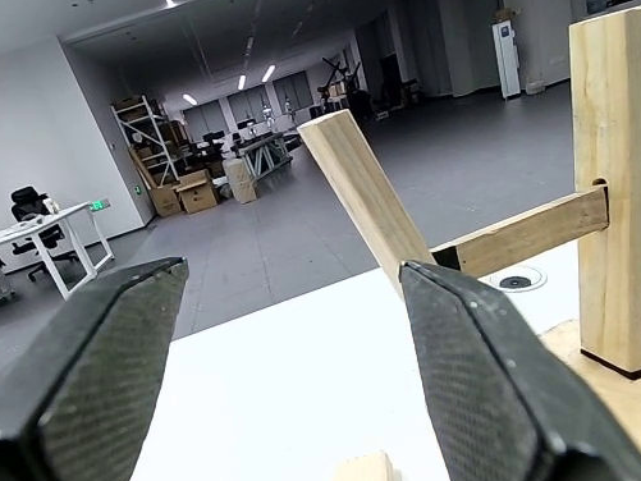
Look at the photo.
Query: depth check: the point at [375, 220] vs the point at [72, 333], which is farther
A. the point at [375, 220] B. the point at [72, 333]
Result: A
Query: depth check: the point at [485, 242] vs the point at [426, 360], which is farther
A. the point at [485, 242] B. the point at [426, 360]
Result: A
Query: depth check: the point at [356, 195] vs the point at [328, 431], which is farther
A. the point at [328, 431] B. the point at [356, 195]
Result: A
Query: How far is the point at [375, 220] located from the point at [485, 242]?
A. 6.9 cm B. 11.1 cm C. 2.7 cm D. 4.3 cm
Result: A
